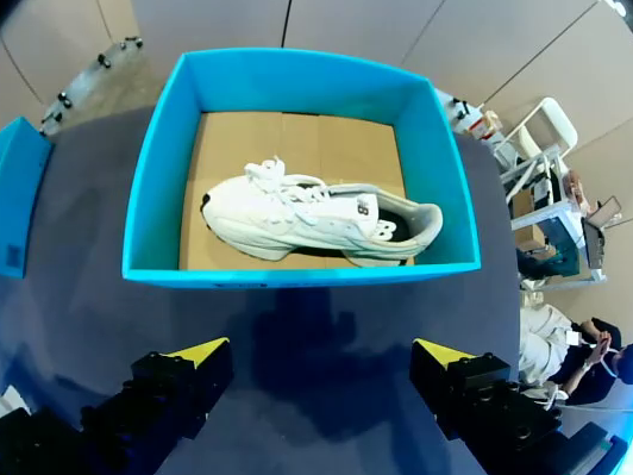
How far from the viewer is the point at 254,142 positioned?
374 mm

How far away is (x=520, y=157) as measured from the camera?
1.73m

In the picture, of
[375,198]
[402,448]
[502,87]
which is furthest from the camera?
[502,87]

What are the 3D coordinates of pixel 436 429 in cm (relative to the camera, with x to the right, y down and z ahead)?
(21.8, 34.7, 31.9)

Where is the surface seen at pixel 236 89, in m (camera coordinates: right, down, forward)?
(-0.126, -0.232, 0.329)

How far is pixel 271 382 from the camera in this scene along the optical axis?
0.30 m

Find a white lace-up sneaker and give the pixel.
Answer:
(318, 225)

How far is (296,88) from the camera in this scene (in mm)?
344

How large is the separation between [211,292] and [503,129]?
2454 millimetres

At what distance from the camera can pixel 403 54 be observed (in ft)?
4.18

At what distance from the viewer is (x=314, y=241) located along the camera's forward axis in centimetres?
27.3

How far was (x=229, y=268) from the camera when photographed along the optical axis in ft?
1.06

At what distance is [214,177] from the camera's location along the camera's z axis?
0.35 m

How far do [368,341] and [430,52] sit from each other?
1.78 m

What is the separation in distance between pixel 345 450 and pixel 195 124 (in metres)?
0.58

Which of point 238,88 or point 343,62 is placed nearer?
point 343,62

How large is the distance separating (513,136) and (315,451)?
2.17 meters

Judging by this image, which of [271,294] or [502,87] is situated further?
[502,87]
